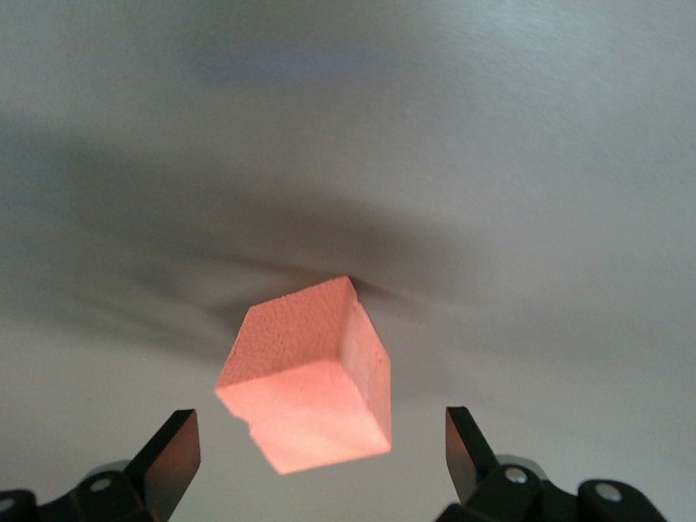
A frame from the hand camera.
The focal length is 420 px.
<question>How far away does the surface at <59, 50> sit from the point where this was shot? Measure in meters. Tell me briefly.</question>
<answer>The range from the camera to the surface at <59, 50> is 0.179 m.</answer>
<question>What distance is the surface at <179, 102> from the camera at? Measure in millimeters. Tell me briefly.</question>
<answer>The surface at <179, 102> sits 186 mm from the camera.</answer>
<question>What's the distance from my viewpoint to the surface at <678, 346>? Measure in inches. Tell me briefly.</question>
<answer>The depth of the surface at <678, 346> is 9.1 in.</answer>
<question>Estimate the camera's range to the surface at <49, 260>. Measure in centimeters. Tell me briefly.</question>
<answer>The surface at <49, 260> appears at a camera distance of 23.5 cm.</answer>
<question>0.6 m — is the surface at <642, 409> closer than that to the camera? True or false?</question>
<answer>True</answer>
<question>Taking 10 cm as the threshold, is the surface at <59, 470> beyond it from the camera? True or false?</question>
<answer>True</answer>
